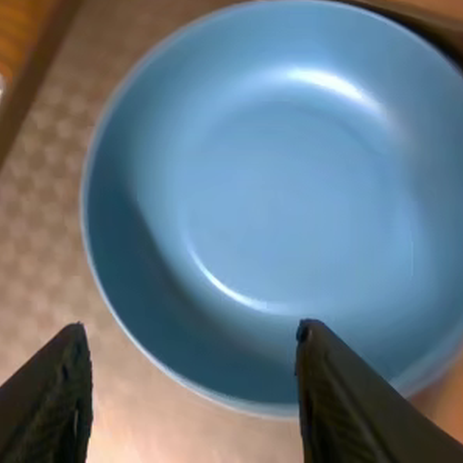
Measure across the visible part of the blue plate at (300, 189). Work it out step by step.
Physical span: about 20.0 cm
Opposite edges: (202, 392), (388, 21)
Span in pixels = sqrt((388 - 202)^2 + (392 - 21)^2) = 415 px
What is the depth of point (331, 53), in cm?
27.4
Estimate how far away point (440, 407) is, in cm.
25.3
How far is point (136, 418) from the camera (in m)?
0.287
